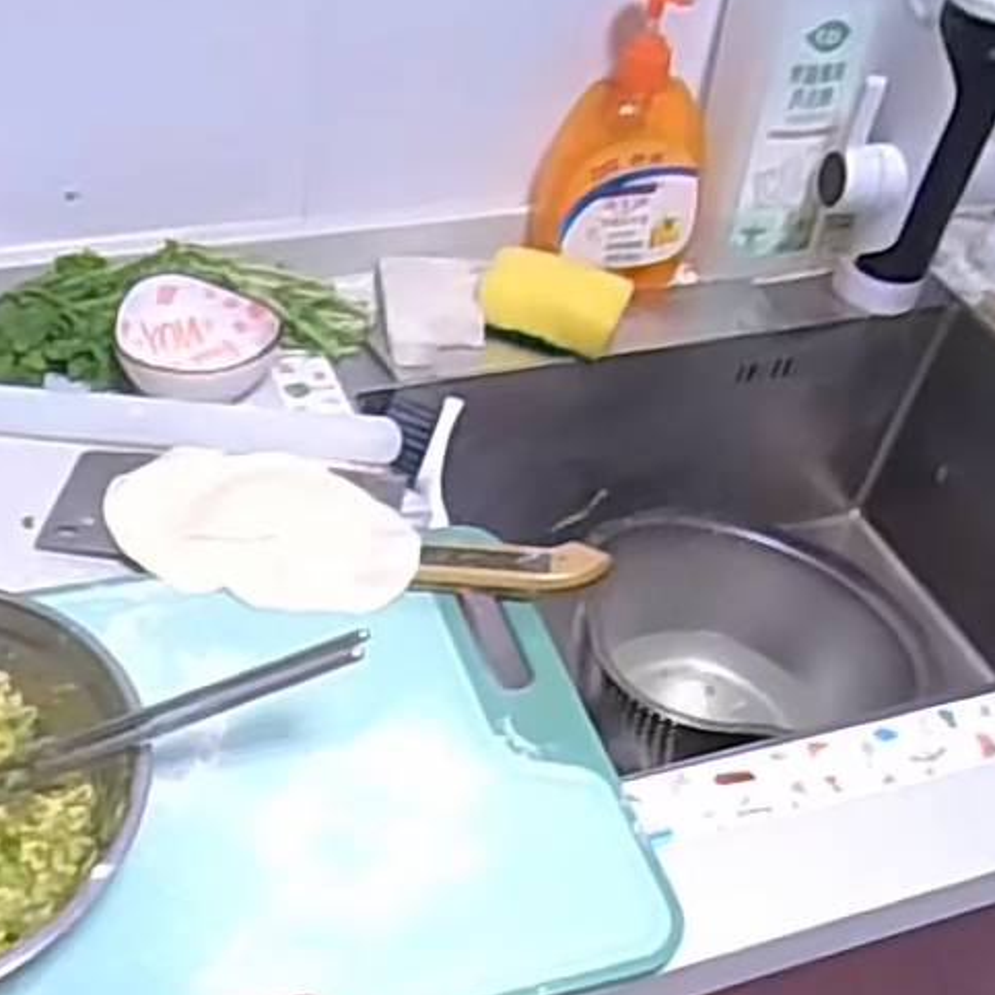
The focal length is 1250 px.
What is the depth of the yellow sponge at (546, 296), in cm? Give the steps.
Edge pixels: (479, 278), (621, 319)
Actual size ≈ 9.2 cm
Size in the image = √((621 - 479)² + (319 - 278)²) = 148 px
Distance = focal length × actual size / size in the image = 1250 × 9.2 / 148 = 77.7 cm
